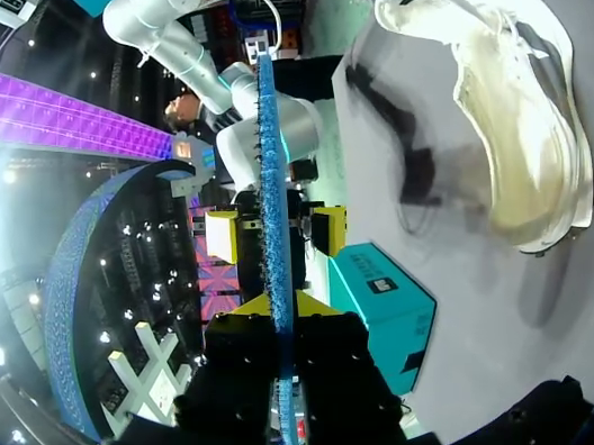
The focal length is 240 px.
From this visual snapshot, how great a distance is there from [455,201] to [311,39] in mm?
4931

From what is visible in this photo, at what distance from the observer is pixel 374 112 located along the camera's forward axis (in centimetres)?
53.0

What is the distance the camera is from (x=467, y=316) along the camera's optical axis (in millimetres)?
279

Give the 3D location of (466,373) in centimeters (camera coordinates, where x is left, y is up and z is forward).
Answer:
(-27.6, -25.8, 25.7)

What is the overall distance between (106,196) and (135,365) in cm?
371.3

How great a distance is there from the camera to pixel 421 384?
0.402 m

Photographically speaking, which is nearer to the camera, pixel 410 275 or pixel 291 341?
pixel 291 341

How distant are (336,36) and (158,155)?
15.656 ft

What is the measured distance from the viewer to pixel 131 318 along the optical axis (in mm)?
4017

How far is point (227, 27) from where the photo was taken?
4.262 meters

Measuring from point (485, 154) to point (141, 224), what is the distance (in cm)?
612.1

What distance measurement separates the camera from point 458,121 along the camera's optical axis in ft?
0.835

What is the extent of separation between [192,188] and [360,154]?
647.2cm

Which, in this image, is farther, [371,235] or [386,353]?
[371,235]

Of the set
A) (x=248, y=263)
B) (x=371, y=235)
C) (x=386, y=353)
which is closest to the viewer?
(x=248, y=263)

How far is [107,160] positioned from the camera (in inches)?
150.25

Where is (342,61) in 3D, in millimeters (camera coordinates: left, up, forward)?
(-154, 536, 653)

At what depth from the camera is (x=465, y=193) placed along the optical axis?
0.274 metres

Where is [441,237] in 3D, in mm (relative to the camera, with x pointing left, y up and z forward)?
(-243, -30, 348)

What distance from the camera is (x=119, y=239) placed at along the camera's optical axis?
413.1 centimetres

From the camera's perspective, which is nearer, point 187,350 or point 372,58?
point 372,58

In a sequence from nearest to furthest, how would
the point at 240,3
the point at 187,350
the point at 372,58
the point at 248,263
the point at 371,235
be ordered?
the point at 248,263
the point at 372,58
the point at 371,235
the point at 240,3
the point at 187,350

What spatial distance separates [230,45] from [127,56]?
8.981 ft
